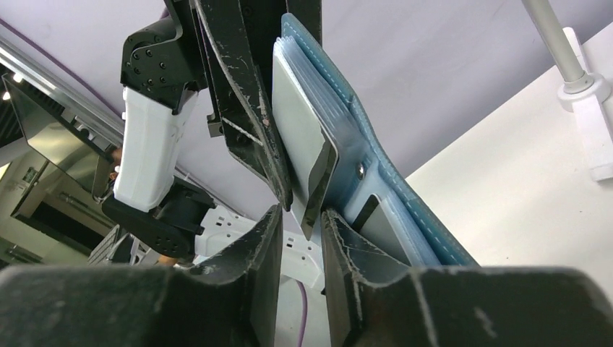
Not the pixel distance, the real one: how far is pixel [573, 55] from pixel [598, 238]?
roughly 0.266 meters
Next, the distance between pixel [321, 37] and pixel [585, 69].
roughly 0.557 meters
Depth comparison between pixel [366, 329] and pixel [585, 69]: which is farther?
pixel [585, 69]
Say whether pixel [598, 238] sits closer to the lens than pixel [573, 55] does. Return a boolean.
true
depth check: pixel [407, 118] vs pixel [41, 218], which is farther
pixel [41, 218]
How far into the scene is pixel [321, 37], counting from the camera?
roughly 0.175 meters
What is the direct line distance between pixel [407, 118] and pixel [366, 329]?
roughly 0.676 meters
